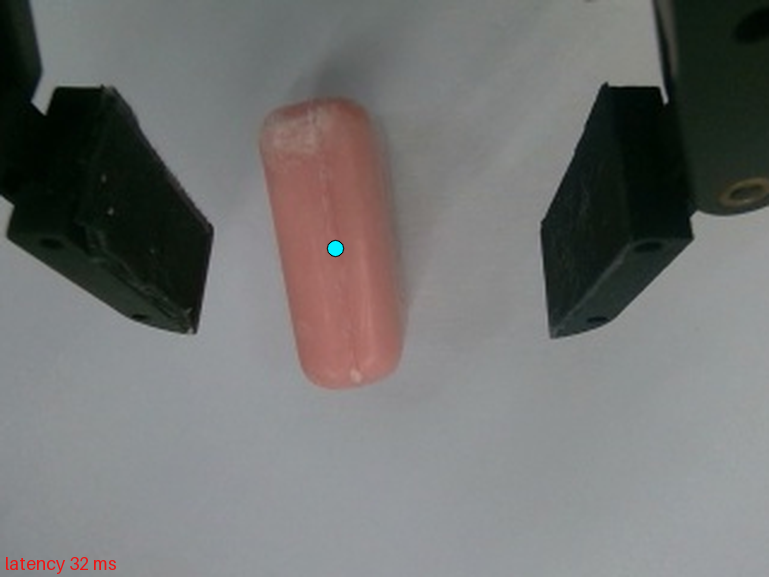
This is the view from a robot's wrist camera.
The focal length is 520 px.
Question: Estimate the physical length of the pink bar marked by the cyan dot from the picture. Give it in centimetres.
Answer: close to 7.4 centimetres

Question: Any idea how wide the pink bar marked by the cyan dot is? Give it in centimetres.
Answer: The pink bar marked by the cyan dot: about 3.1 centimetres.

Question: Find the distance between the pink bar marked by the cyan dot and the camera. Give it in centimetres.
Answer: That's 13.4 centimetres.

